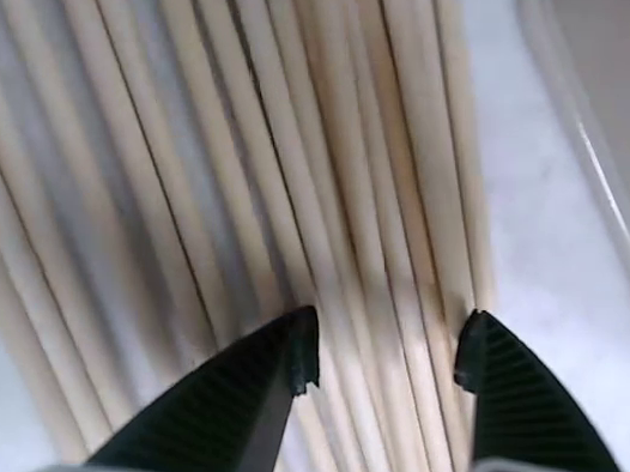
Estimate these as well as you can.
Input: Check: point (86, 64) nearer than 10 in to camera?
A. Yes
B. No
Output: A
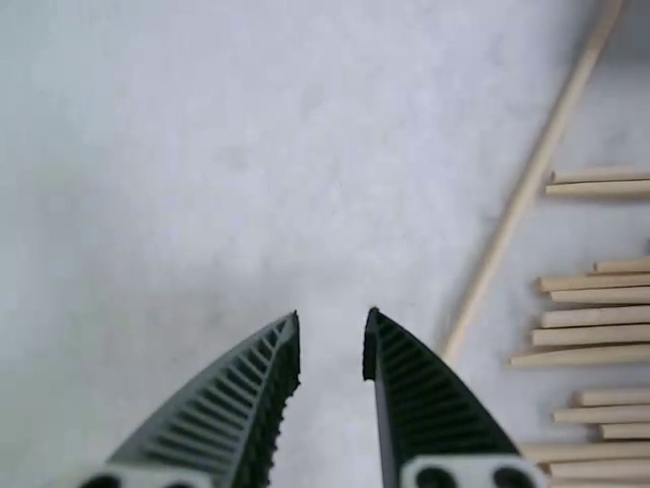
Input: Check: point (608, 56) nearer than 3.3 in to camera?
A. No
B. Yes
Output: A
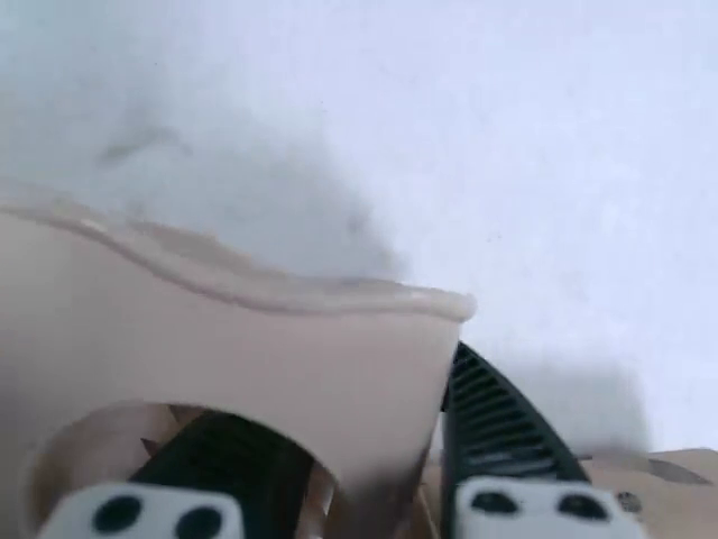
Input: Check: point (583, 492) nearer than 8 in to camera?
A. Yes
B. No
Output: A
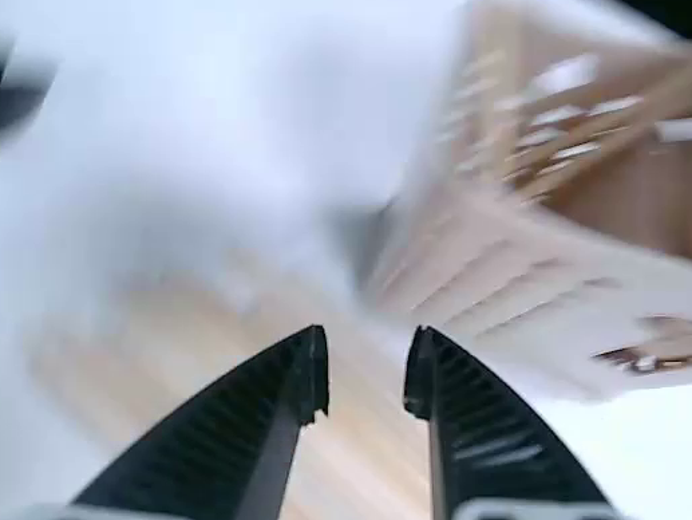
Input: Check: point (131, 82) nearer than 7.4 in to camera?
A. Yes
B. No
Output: B
